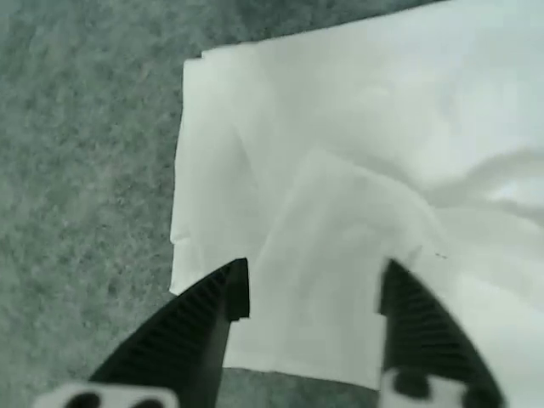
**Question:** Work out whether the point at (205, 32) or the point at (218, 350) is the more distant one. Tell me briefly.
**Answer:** That would be the point at (205, 32).

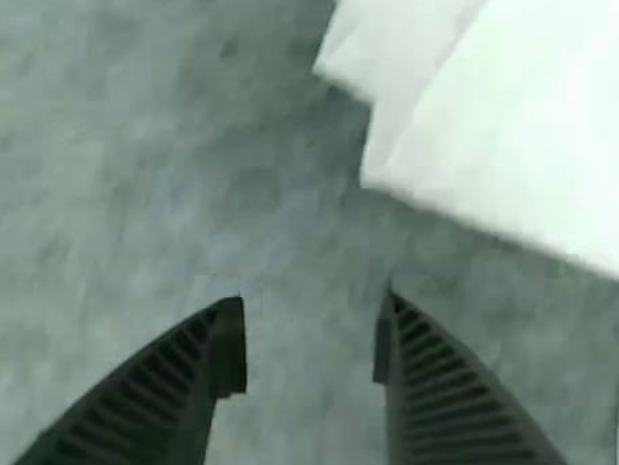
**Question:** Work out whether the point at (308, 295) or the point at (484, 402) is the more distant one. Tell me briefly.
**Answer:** That would be the point at (308, 295).

